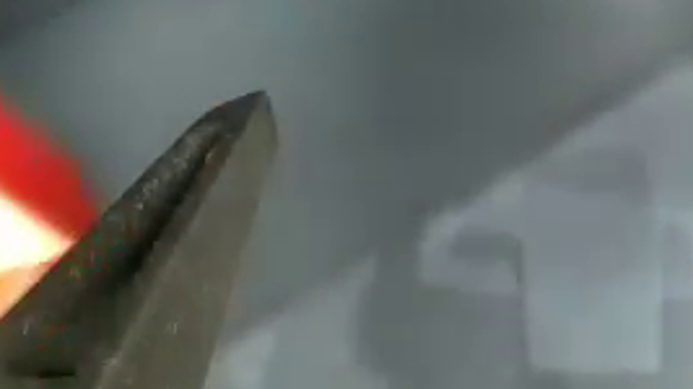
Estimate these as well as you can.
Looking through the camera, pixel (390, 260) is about 28.4 centimeters away.
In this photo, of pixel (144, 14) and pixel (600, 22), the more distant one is pixel (144, 14).
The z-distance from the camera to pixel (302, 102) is 32.1 centimeters.
